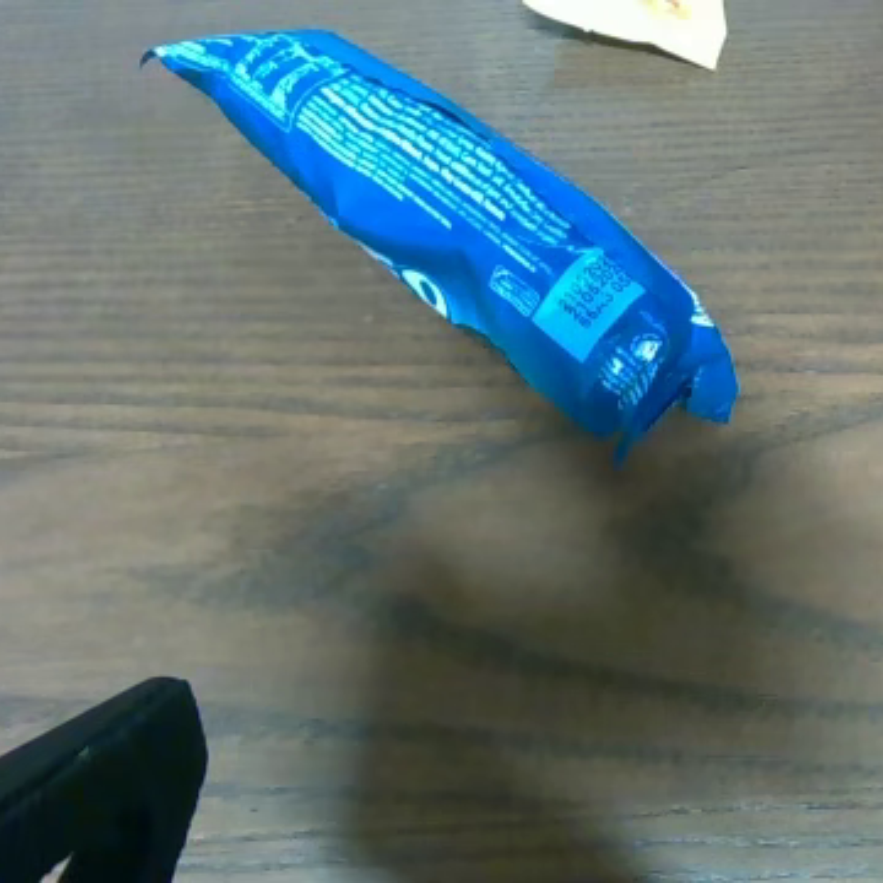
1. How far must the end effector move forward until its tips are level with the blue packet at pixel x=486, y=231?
~12.3cm.
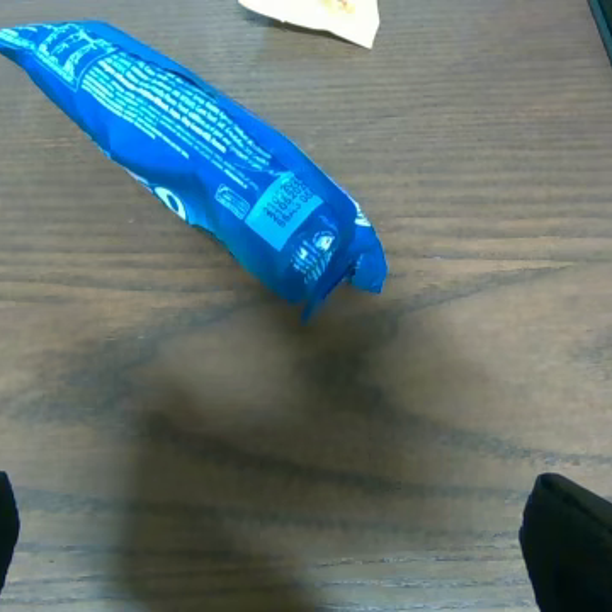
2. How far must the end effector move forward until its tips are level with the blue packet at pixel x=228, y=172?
~11.9cm.
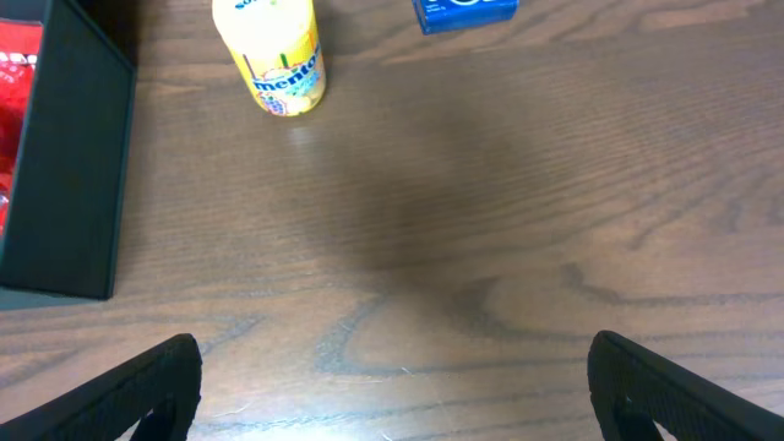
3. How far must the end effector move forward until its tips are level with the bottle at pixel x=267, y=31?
~16.9cm.
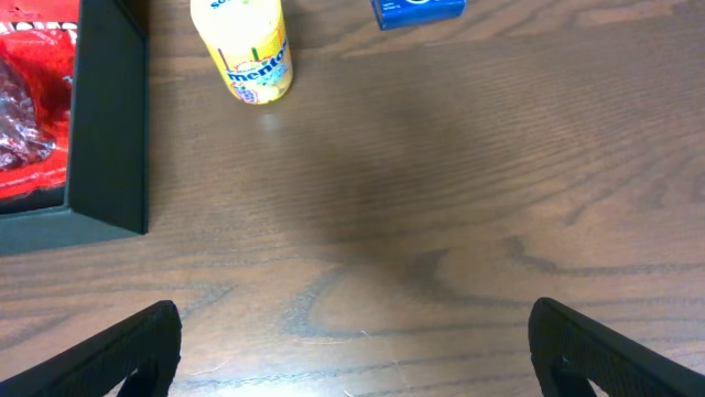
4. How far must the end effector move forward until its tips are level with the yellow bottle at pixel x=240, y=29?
~16.9cm.
